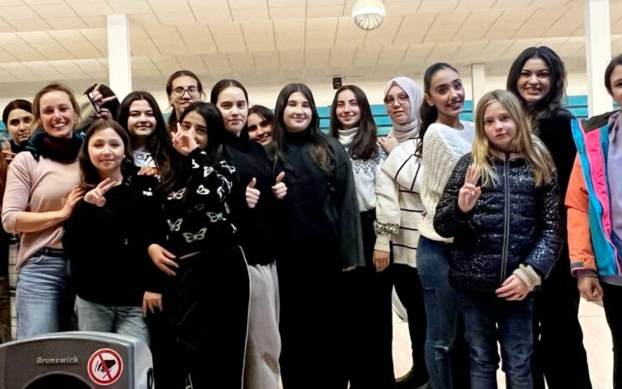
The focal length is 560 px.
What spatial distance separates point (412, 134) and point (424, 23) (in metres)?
5.79

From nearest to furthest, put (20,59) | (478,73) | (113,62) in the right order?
(113,62), (20,59), (478,73)

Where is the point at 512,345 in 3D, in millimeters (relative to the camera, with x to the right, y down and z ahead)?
(646, 485, 1847)

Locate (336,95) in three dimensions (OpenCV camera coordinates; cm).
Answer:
(11, -43, 247)

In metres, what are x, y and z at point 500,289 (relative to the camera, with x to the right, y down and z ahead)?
(0.59, 0.29, 1.78)

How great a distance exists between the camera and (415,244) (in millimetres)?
2378

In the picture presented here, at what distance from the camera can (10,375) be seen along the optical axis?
1576 millimetres

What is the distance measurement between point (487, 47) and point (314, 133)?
824 cm

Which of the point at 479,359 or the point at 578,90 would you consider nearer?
the point at 479,359

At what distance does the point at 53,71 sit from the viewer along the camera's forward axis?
998 cm

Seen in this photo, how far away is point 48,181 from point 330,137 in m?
1.11

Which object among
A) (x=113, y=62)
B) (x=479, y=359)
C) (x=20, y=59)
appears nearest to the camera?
(x=479, y=359)

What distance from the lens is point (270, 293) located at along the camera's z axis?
79.5 inches

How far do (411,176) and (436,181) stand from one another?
0.80ft

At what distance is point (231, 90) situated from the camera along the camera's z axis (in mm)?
2118

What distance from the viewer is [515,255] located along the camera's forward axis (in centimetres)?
180

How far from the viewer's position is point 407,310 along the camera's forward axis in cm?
258

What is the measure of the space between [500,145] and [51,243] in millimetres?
1575

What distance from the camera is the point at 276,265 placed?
221cm

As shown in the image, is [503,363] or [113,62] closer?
[503,363]

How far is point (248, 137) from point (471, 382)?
1245 millimetres

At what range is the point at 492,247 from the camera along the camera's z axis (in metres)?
1.81
